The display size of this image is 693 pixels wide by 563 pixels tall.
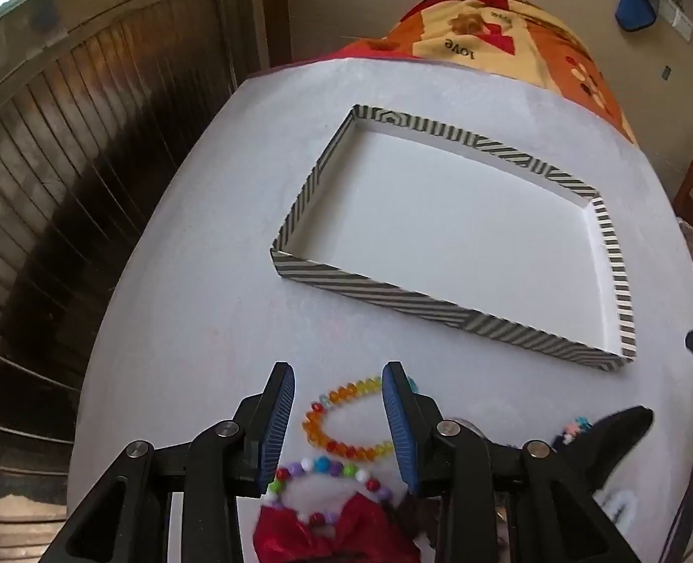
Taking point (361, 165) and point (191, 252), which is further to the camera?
point (361, 165)

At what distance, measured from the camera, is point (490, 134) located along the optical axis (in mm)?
333

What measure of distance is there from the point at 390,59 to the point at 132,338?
460 millimetres

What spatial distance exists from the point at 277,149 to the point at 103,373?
0.28 meters

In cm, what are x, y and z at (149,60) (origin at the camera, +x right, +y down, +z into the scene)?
(-27.0, -31.3, 27.6)

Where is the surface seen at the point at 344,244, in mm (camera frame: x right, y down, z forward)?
(-2, -31, 253)

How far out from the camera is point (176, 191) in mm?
279

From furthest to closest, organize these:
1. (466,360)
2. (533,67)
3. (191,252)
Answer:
(533,67)
(191,252)
(466,360)

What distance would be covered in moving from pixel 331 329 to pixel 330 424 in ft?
0.22

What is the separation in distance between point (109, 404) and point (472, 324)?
287 millimetres

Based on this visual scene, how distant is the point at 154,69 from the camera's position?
0.964 ft

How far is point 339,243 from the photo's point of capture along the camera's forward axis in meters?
0.25

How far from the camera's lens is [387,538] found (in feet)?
0.37

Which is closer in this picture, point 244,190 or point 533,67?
point 244,190

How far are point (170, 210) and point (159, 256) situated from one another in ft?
0.19

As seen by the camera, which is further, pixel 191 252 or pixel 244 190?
pixel 244 190

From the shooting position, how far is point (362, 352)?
0.21 metres

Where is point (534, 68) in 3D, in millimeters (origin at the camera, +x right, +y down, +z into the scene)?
(316, -358, 346)

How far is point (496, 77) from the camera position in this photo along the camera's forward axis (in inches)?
13.64

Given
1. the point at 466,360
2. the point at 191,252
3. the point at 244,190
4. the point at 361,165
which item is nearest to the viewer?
the point at 466,360

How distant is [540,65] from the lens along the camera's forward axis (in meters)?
0.35

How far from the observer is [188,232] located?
0.834ft

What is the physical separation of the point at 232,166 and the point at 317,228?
5.25 inches
